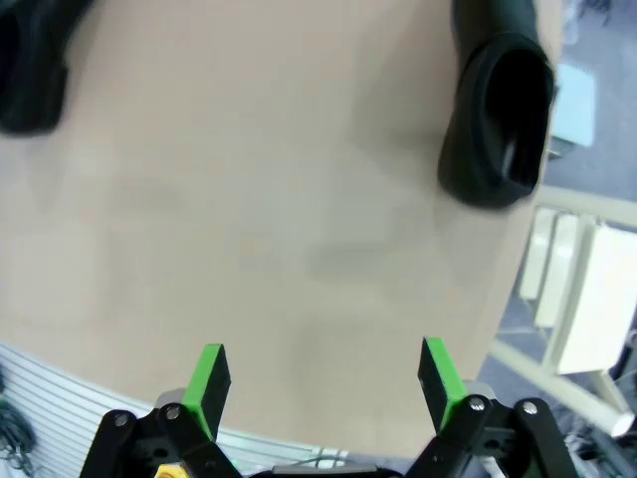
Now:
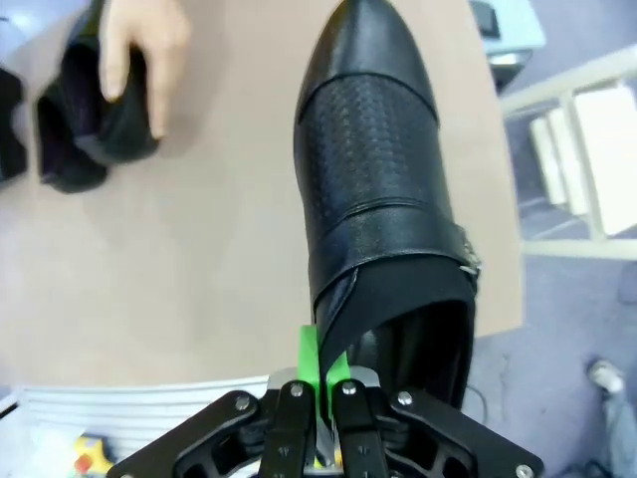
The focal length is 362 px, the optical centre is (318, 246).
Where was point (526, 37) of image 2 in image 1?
[575, 131]
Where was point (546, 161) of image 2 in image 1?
[533, 250]
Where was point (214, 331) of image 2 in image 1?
[121, 351]
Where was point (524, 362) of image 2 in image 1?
hidden
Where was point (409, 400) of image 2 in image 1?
on the gripper
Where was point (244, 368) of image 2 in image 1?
[142, 396]
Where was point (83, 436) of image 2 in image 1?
out of view
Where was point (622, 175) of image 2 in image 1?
[603, 318]
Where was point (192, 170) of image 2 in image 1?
[146, 172]
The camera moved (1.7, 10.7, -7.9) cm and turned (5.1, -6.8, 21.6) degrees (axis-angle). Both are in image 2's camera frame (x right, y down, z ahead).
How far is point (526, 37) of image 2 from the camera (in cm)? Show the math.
Match in image 1: (575, 131)
Lens distortion: too large to triangulate
Depth by eye ≈ 73.5 cm
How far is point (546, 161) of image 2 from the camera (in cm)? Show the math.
Match in image 1: (533, 250)
Lens distortion: too large to triangulate
Depth by eye ≈ 104.6 cm
